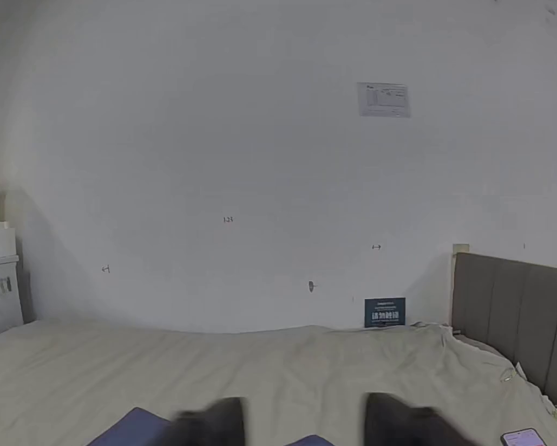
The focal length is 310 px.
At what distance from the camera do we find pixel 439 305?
1.168 meters

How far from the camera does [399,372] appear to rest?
717 millimetres

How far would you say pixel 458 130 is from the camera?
46.56 inches

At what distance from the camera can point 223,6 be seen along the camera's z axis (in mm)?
1309

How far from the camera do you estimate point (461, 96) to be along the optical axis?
1.182m

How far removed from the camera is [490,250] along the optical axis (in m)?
1.147

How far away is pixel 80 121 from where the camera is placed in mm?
1380

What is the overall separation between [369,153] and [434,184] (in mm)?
307

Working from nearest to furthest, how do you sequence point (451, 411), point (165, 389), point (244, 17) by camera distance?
point (451, 411)
point (165, 389)
point (244, 17)

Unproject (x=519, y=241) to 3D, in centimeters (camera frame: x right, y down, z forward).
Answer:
(110.6, 5.2, 112.7)

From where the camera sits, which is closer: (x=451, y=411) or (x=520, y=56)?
(x=451, y=411)

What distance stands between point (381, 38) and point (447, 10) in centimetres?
44.8

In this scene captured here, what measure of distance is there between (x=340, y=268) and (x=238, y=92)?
2.879 feet

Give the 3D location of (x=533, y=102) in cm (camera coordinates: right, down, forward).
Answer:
(124.8, -66.6, 112.7)

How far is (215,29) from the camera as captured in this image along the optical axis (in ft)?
4.295

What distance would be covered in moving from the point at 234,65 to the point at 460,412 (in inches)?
58.71

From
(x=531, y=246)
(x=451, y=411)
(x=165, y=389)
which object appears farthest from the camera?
(x=531, y=246)

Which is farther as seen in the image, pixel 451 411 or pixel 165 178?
pixel 165 178

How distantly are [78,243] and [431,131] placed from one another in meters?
1.750

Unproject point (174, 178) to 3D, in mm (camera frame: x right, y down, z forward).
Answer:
(-460, -202, 1314)

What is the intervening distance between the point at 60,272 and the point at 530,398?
195.8 cm

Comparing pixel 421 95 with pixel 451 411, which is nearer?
pixel 451 411

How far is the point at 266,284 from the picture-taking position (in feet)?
4.121
